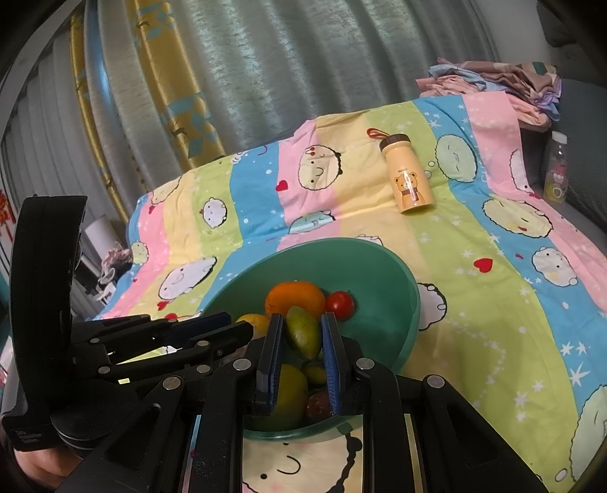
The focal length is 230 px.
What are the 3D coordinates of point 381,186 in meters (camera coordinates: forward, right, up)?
(0.436, 0.160, 0.147)

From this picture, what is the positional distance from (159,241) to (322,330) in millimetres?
666

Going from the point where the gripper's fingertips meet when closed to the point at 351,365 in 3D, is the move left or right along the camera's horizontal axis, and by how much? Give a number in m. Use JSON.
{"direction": "right", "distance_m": 0.018}

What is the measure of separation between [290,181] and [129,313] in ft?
1.60

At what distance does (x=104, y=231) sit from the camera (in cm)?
93.3

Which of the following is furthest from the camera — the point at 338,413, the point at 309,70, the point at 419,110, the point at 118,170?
the point at 118,170

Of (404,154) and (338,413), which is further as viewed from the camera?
(404,154)

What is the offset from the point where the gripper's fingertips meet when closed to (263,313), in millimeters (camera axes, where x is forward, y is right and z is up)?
(141, -46, -28)

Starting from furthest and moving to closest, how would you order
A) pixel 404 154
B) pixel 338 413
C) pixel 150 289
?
1. pixel 150 289
2. pixel 404 154
3. pixel 338 413

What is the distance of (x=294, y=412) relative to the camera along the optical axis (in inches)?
5.89

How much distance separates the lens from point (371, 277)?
225mm

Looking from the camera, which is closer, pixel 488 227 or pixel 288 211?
pixel 488 227

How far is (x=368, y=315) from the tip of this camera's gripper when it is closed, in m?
0.13

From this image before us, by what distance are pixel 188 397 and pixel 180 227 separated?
0.61m

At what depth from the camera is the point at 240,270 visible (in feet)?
1.41

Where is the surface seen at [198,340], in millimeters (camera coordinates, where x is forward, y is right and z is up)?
(128, -63, -50)

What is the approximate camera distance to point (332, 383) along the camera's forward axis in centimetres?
7.6

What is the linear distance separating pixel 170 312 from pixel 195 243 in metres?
0.24

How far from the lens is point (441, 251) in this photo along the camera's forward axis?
0.908ft

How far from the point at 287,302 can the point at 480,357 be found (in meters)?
0.20

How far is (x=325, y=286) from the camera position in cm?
26.5

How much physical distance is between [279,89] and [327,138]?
525mm

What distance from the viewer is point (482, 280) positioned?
0.695 feet

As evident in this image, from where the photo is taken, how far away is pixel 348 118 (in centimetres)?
42.7

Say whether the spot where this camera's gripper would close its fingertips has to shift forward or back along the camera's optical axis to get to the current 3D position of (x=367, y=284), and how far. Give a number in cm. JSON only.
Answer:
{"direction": "forward", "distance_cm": 10.4}

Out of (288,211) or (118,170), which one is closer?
(288,211)

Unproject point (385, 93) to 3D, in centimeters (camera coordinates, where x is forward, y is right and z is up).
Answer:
(70.9, 33.1, 65.1)
